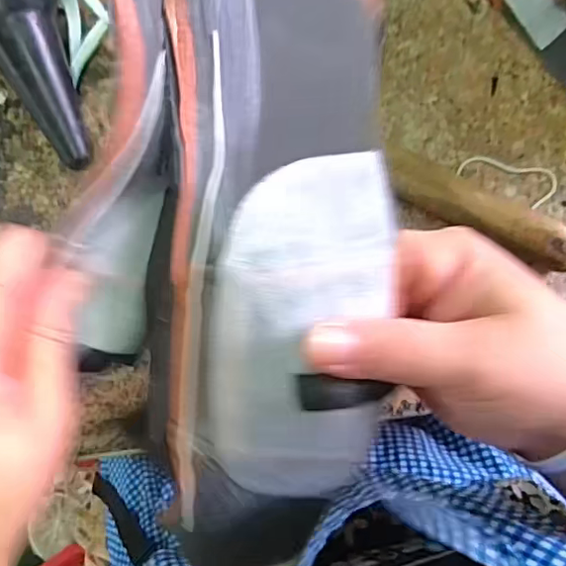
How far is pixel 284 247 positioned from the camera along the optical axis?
18.8 centimetres

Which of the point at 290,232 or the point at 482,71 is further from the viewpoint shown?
the point at 482,71

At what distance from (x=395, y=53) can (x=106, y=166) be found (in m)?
0.261

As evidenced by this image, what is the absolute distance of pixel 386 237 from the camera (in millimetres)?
193

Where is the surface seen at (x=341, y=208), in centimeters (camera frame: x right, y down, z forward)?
(1.8, -2.4, 19.5)

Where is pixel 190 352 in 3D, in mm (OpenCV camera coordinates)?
(-34, 25, 195)

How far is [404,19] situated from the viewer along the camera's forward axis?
1.276ft

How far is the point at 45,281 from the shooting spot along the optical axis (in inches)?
7.18

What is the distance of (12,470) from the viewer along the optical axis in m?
0.175

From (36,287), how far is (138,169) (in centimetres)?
5.2

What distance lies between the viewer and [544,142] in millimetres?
380

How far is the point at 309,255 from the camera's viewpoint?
0.188 meters

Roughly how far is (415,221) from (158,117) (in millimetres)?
224

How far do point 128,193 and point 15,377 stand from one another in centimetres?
7.2

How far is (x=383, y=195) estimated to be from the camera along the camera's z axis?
0.653 feet

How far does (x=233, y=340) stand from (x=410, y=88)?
25.9cm

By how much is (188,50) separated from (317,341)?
10.1cm

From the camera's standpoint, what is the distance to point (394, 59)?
38.5 cm

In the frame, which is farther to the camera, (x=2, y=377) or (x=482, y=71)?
(x=482, y=71)

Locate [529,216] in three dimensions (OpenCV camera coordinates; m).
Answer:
(0.141, -0.036, 0.351)
